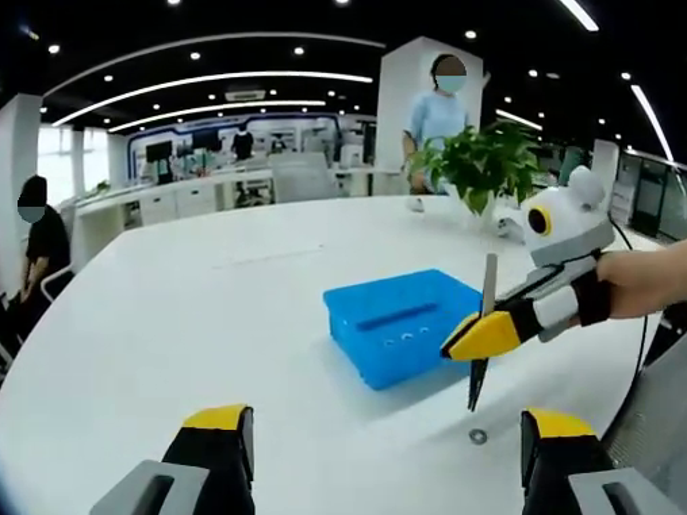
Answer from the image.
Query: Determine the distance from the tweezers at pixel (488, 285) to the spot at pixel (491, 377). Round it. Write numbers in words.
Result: Thirteen centimetres.
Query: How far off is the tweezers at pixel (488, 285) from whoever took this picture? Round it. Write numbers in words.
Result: Eighteen centimetres.
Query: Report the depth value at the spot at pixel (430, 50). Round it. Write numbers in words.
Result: Two hundred fifty-four centimetres.
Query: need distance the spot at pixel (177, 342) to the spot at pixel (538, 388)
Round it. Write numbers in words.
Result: Forty-two centimetres.
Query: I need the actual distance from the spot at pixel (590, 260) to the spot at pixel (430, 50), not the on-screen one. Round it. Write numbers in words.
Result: Three hundred forty-seven centimetres.
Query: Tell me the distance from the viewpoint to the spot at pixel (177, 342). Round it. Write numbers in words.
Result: Thirty-one centimetres.
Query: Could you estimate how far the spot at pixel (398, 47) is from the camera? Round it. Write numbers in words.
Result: Two hundred ninety-two centimetres.
